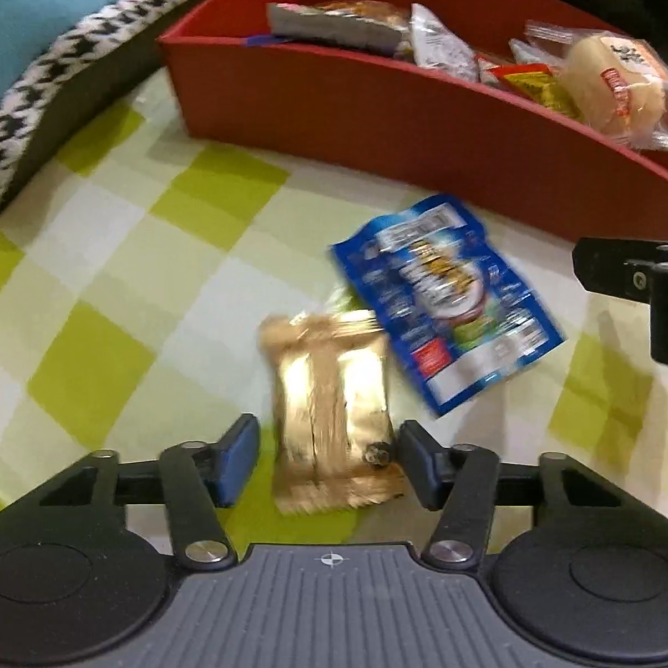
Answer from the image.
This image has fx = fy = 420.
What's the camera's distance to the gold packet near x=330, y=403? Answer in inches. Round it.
Around 6 in.
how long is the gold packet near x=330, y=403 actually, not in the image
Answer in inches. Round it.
Around 3 in.
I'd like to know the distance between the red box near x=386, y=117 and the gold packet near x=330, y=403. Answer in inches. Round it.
Around 5 in.
